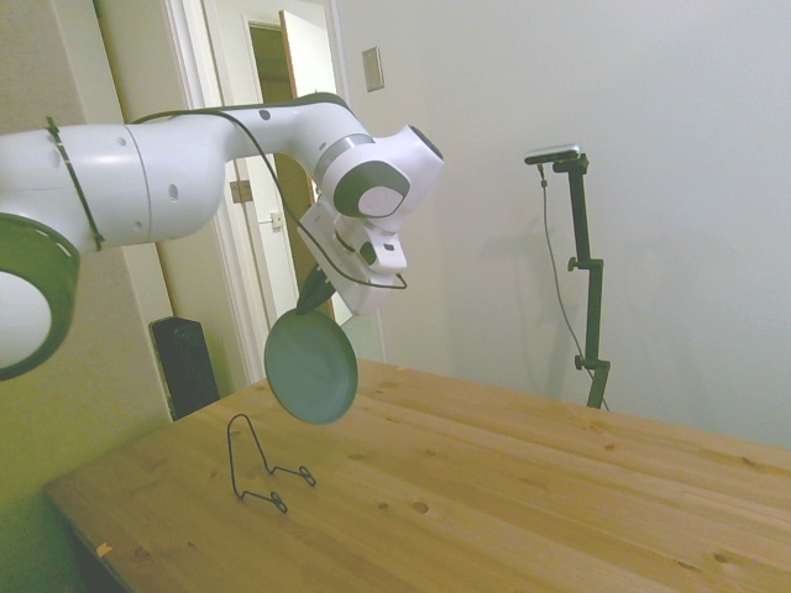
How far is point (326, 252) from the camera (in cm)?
75.0
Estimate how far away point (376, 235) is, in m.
0.686
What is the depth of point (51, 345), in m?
0.356
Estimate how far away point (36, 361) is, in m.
0.351
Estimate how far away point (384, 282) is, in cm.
69.9
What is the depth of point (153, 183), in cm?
41.9
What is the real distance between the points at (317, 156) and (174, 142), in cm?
18.8
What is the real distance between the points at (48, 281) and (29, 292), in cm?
1.6
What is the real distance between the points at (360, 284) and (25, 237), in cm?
42.0
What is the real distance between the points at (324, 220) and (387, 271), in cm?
15.0
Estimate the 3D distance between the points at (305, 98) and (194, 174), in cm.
23.4
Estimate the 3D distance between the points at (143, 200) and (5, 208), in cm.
9.5
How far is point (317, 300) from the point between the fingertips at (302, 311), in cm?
4.8
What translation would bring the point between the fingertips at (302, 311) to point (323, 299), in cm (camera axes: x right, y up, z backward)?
3.9, 2.1, 2.6
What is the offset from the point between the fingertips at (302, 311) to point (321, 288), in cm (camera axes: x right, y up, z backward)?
4.0, 3.9, 4.6
